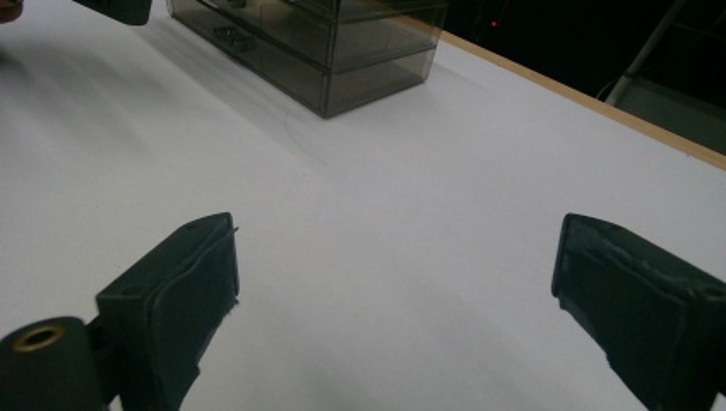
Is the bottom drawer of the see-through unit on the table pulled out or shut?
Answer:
The bottom drawer is shut.
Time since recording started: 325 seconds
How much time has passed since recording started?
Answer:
325 seconds have passed since recording started.
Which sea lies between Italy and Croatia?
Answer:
The Adriatic Sea
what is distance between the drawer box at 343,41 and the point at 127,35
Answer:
0.221 m
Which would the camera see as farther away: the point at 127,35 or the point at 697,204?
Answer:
the point at 127,35
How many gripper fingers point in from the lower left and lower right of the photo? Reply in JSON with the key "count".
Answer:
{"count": 2}
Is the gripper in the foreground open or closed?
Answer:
The gripper is open.
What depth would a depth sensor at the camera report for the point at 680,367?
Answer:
0.063 m
